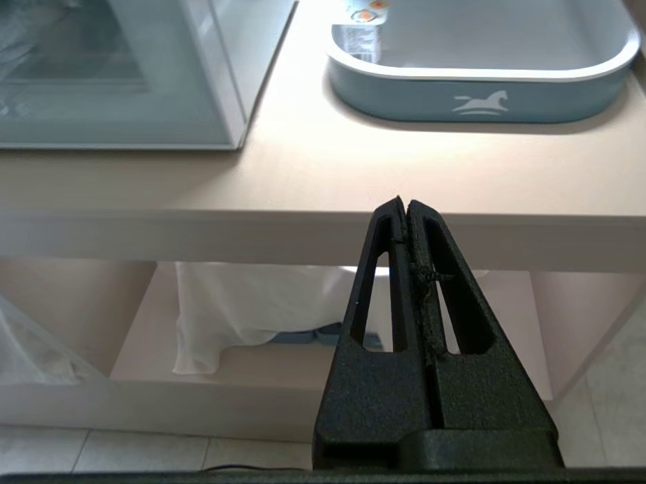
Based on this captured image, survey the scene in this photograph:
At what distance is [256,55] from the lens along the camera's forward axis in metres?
0.51

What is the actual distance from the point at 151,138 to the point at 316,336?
510 millimetres

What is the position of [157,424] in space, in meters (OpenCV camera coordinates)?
(-0.396, 0.443, 1.142)

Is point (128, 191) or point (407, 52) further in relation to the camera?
point (407, 52)

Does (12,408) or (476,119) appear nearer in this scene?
(476,119)

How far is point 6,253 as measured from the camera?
1.861ft

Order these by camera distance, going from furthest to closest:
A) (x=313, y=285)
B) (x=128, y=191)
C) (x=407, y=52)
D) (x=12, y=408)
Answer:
(x=12, y=408), (x=313, y=285), (x=407, y=52), (x=128, y=191)

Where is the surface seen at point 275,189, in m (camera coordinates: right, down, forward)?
(-0.045, -0.050, 0.445)

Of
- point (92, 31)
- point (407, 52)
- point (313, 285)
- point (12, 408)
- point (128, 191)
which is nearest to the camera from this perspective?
point (92, 31)

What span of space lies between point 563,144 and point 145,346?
0.82 meters

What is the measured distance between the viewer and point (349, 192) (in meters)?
0.43

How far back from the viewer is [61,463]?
1.21m

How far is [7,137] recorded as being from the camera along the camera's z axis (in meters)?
0.50

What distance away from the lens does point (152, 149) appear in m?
0.50

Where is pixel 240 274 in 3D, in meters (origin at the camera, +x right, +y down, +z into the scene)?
(-0.127, 0.052, 0.734)

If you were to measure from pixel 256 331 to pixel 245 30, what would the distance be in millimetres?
531

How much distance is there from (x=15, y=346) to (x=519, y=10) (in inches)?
40.34

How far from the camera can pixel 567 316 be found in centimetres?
69.4

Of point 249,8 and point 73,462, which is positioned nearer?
point 249,8

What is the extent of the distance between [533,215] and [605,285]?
0.865ft

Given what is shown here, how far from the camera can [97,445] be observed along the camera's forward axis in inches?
48.39

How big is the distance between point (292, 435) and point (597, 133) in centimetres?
93.7

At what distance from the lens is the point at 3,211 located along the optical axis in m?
0.48
